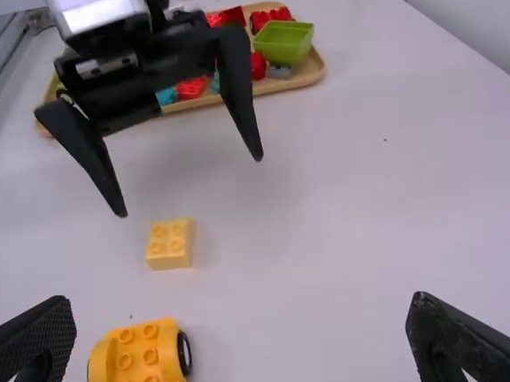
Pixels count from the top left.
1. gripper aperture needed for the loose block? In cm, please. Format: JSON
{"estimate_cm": 3.6}
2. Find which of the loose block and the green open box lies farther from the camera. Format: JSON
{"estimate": "green open box"}
